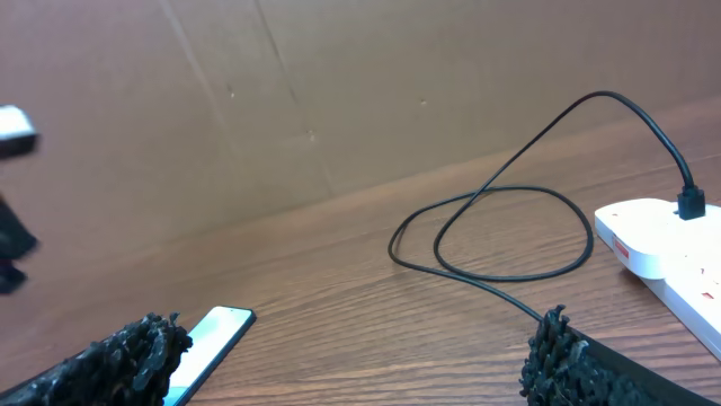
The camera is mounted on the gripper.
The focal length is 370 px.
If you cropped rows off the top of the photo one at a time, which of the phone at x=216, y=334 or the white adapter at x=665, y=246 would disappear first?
the white adapter
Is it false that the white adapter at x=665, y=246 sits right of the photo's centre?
no
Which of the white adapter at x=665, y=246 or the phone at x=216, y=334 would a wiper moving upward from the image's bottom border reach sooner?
the phone
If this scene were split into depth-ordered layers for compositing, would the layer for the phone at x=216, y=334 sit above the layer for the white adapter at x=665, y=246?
no
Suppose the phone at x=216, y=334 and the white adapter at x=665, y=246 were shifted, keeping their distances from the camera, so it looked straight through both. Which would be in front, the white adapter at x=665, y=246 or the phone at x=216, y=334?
the white adapter
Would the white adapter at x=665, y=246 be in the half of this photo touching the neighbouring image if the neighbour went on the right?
yes
